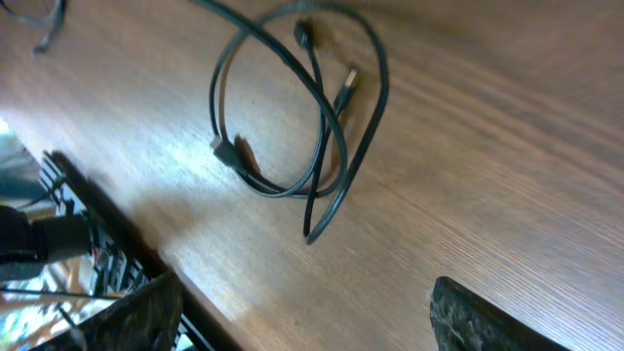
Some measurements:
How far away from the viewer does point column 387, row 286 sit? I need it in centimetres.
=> 25.6 cm
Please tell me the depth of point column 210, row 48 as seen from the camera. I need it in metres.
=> 0.340 m
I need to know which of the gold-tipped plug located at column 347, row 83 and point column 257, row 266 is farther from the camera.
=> Point column 257, row 266
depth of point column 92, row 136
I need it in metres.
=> 0.490 m
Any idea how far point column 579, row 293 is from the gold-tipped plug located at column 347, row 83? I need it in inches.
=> 8.3 in
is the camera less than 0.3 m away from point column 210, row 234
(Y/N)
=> N
